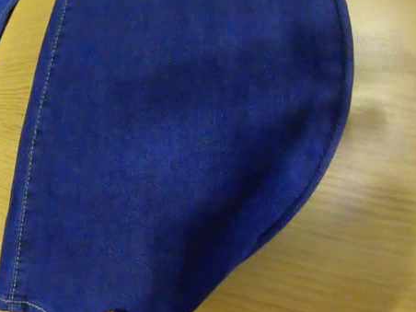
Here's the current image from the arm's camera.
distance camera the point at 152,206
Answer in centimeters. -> Close to 13.6cm.
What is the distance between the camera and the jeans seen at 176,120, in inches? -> The camera is 5.4in from the jeans seen at 176,120.
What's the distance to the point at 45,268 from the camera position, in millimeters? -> I'd say 155mm.
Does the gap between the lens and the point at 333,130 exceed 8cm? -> yes
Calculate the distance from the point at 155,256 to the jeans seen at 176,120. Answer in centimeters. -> ~7.4cm
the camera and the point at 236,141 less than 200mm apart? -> yes
